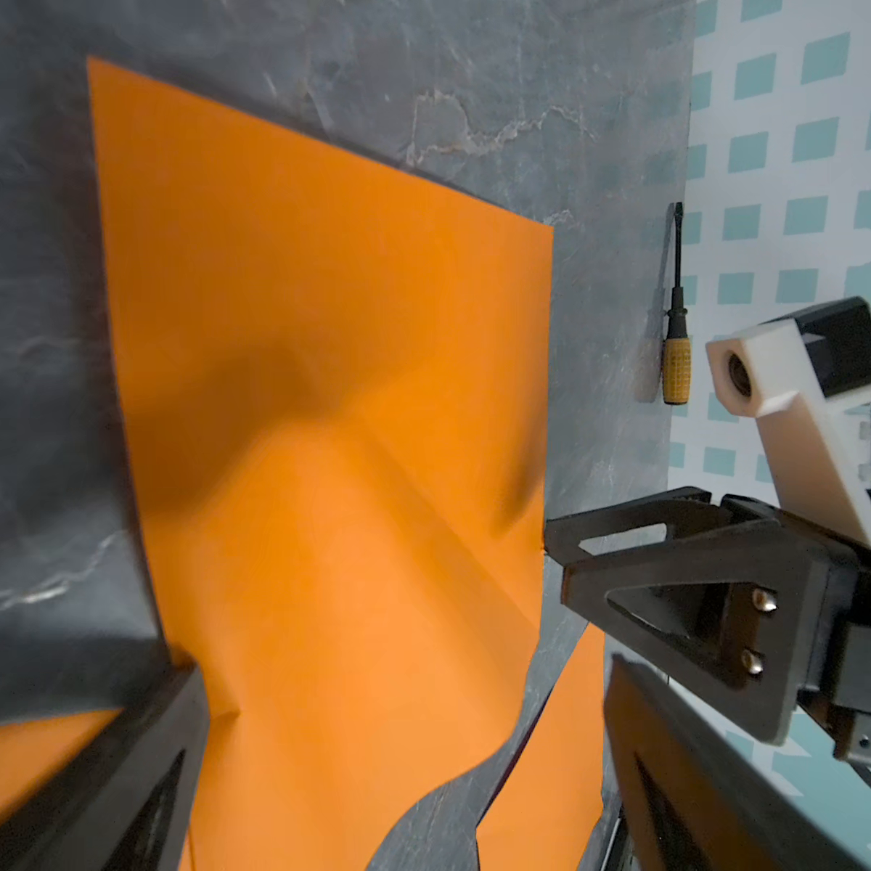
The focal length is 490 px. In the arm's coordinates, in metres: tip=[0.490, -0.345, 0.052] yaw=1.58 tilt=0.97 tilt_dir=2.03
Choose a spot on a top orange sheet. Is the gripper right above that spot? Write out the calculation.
Top orange sheet: at (327, 300)
Where the gripper would land: (281, 640)
Gap right in the picture ≈ 0.014 m
Gap up in the picture ≈ 0.076 m
Picture right, in the arm's axes = (cos(yaw), sin(yaw)) = (cos(1.58), sin(1.58)) = (-0.009, 1.000)
Picture up, in the arm's axes = (-sin(yaw), cos(yaw)) = (-1.000, -0.009)
Move = gap right × picture right + gap up × picture up = 0.014 × (-0.009, 1.000) + 0.076 × (-1.000, -0.009) = (-0.076, 0.013) m
New position = tip + move = (0.490, -0.345) + (-0.076, 0.013) = (0.414, -0.332) m
Distance to move = √((-0.076)² + 0.013²) = 0.077 m
Lined up (within 0.02 m)? 0.077 ≥ 0.02, so no
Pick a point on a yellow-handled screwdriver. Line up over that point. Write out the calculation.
Yellow-handled screwdriver: at (676, 340)
Where the gripper would land: (281, 640)
Gap right in the picture ≈ 0.420 m
Gap up in the picture ≈ 0.085 m
Picture right, in the arm's axes = (cos(yaw), sin(yaw)) = (cos(1.58), sin(1.58)) = (-0.009, 1.000)
Picture up, in the arm's axes = (-sin(yaw), cos(yaw)) = (-1.000, -0.009)
Move = gap right × picture right + gap up × picture up = 0.420 × (-0.009, 1.000) + 0.085 × (-1.000, -0.009) = (-0.089, 0.419) m
New position = tip + move = (0.490, -0.345) + (-0.089, 0.419) = (0.401, 0.074) m
Distance to move = √((-0.089)² + 0.419²) = 0.428 m
Lined up already (within 0.02 m)? 0.428 ≥ 0.02, so no
